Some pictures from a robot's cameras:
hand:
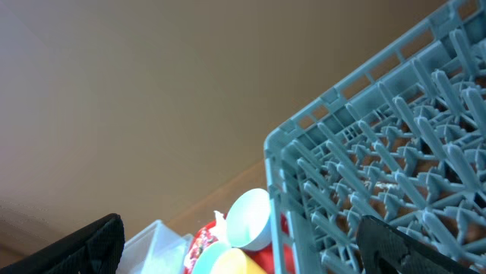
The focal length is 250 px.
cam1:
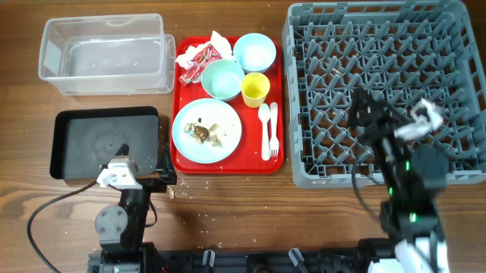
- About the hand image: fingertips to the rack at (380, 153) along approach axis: 225 mm.
